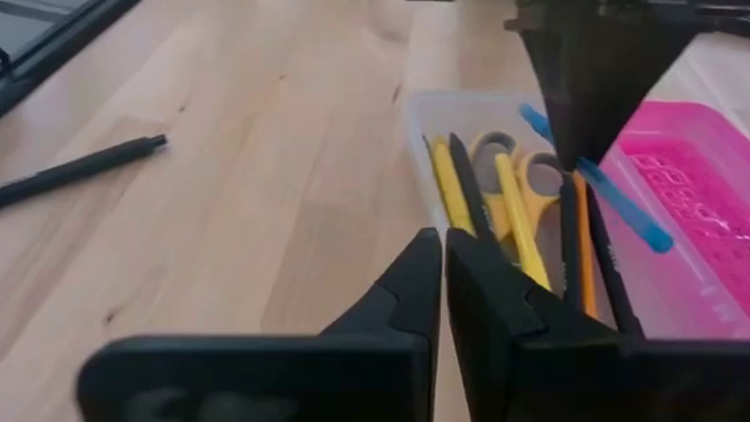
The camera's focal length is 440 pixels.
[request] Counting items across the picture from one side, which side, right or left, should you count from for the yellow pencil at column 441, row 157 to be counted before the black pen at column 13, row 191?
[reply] right
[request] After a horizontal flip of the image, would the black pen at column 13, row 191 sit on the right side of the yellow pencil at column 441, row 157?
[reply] yes
